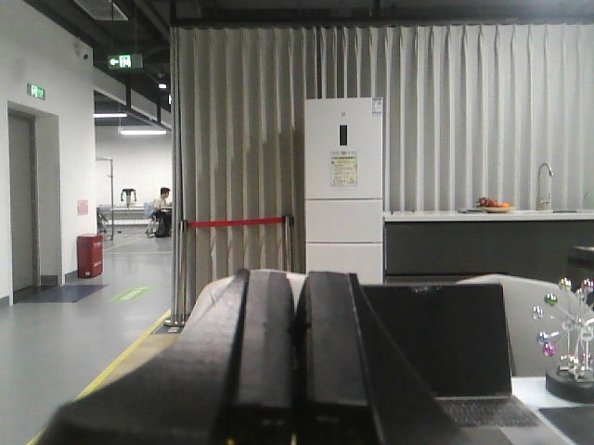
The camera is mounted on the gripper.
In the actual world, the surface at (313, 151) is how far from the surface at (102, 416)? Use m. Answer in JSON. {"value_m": 3.333}
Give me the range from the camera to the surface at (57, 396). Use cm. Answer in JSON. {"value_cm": 257.3}
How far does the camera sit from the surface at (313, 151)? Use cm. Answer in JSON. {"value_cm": 337.0}
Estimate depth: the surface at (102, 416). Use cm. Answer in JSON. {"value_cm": 6.5}
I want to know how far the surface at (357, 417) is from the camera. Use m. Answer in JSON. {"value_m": 0.070}
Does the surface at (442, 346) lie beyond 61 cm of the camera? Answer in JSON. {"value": true}
